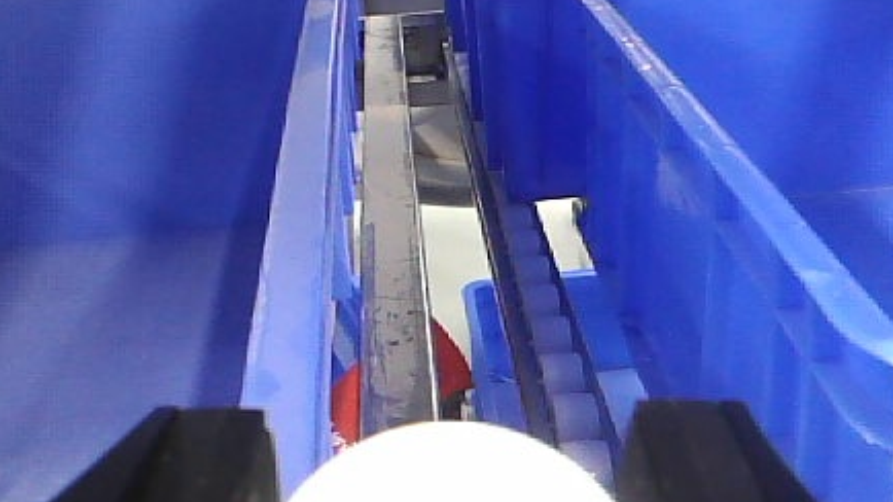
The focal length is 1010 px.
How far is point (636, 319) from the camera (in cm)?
54.9
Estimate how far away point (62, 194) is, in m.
0.656
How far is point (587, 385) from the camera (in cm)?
51.6
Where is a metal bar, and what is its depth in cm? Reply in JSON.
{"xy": [398, 321], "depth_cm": 57.0}
